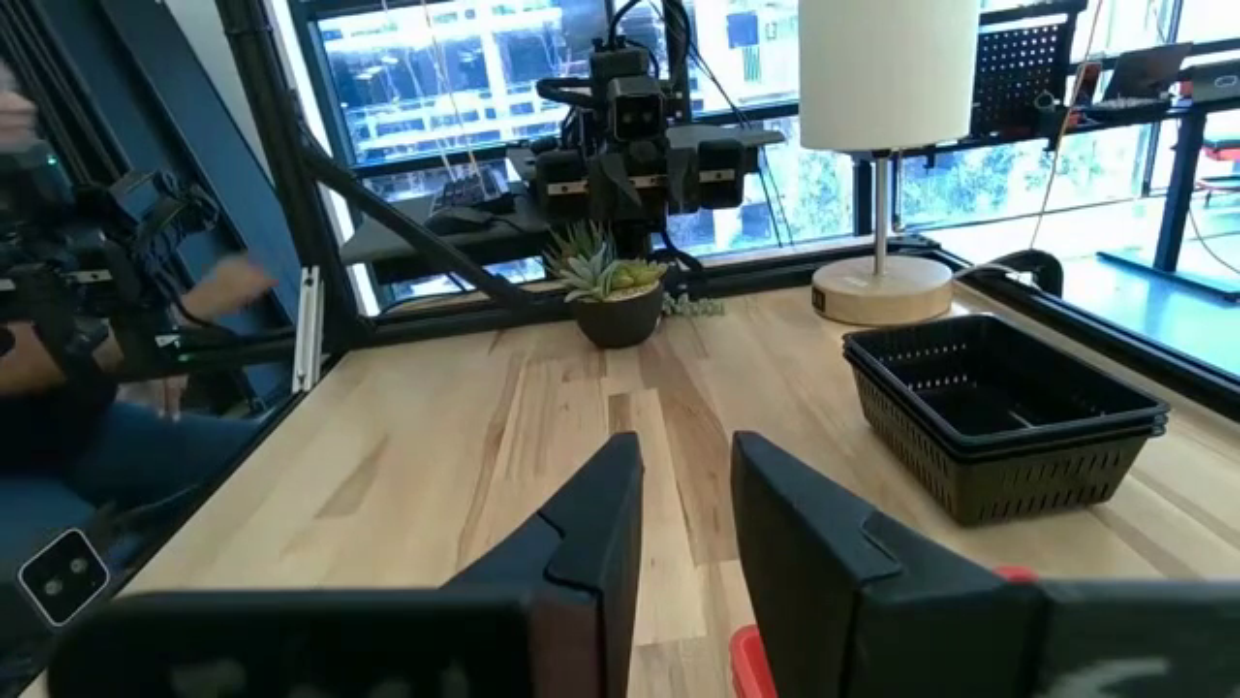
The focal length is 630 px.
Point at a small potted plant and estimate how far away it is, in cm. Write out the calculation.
Pixel: (613, 299)
Opposite edges: (546, 260), (657, 320)
Apparent size = √((657 − 546)² + (320 − 260)²) = 126 px
True size ≈ 13.4 cm
Distance from the camera = focal length × true size ÷ apparent size = 630 × 13.4 ÷ 126 = 67.0 cm
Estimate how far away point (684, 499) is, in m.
0.409
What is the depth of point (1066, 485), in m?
0.339
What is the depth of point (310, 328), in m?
0.687
